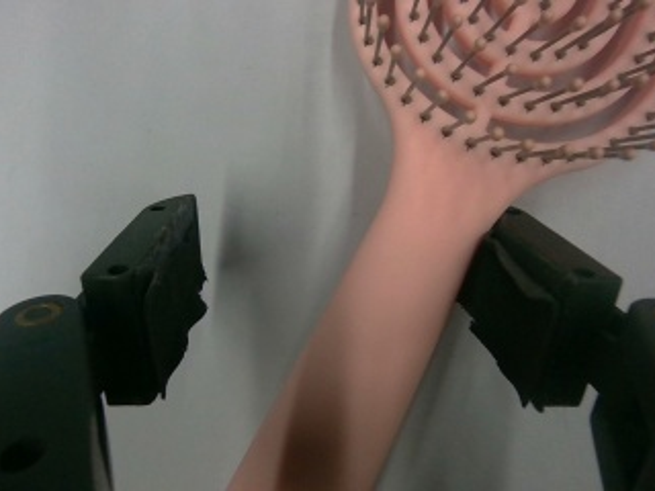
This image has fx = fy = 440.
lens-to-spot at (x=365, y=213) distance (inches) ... 4.3
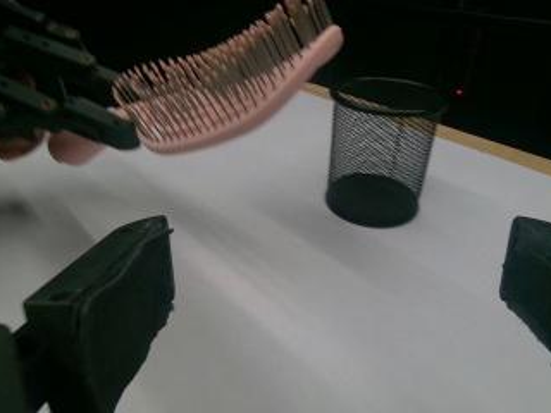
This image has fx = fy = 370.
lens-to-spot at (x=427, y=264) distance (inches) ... 10.3
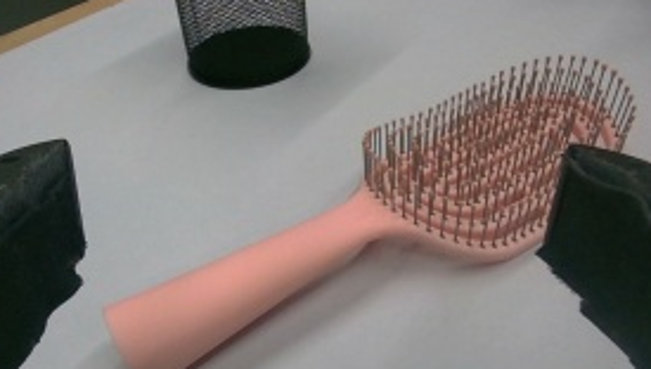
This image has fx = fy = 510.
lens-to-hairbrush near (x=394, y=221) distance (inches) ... 7.6
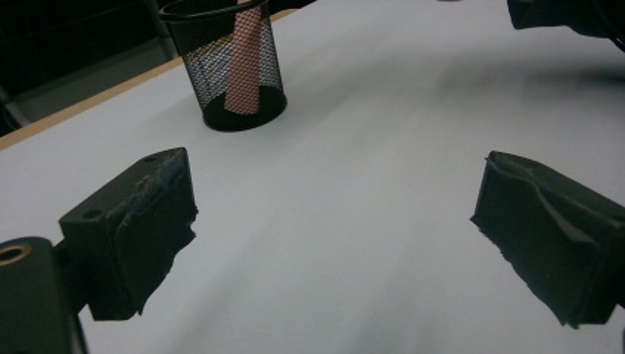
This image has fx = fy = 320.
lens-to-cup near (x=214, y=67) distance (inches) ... 10.1
